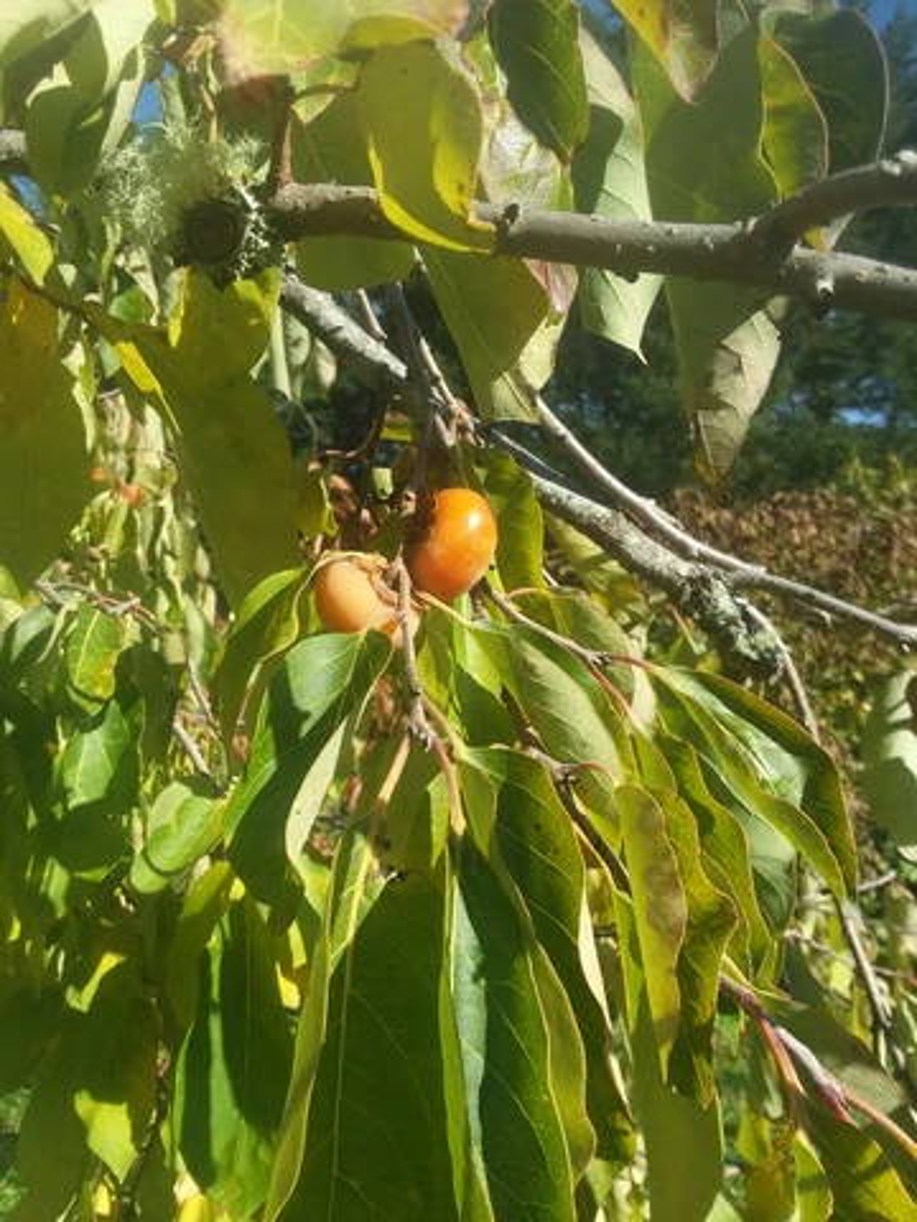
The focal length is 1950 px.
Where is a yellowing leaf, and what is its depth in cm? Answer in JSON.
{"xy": [225, 423], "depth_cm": 58.8}
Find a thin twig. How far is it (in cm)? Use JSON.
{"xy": [411, 660], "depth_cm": 55.4}
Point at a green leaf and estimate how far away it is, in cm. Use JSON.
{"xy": [711, 189], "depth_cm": 55.9}
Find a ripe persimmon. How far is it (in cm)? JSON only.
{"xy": [454, 543], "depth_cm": 61.3}
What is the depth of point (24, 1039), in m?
0.73
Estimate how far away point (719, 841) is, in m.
0.59
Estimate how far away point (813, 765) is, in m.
0.62
